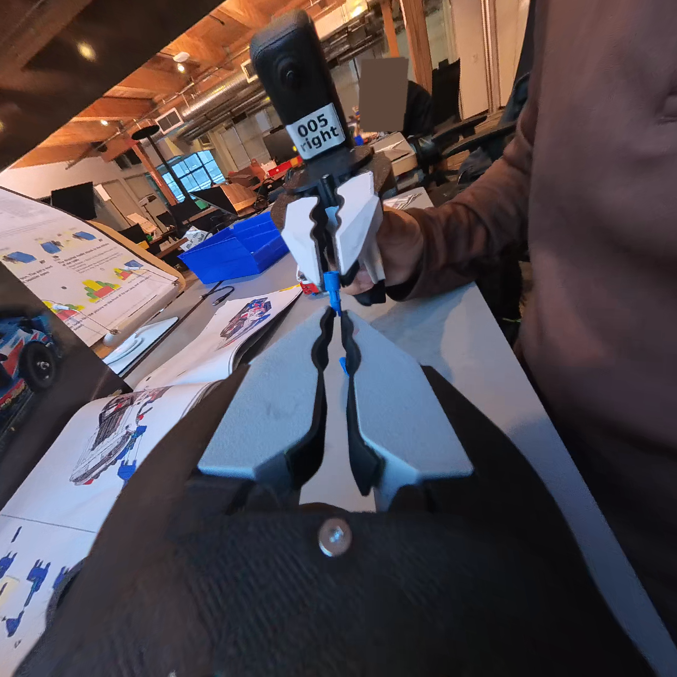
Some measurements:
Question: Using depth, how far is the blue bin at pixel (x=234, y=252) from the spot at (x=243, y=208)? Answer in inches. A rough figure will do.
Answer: 24 inches

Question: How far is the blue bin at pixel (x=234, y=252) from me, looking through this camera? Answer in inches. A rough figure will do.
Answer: 27 inches

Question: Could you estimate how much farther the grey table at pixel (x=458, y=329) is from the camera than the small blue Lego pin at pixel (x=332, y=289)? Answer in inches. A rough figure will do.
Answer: 5 inches

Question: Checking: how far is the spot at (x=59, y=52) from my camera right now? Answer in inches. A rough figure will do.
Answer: 134 inches

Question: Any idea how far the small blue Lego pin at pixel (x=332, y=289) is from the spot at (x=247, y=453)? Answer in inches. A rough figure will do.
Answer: 4 inches

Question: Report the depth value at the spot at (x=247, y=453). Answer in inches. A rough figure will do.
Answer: 3 inches

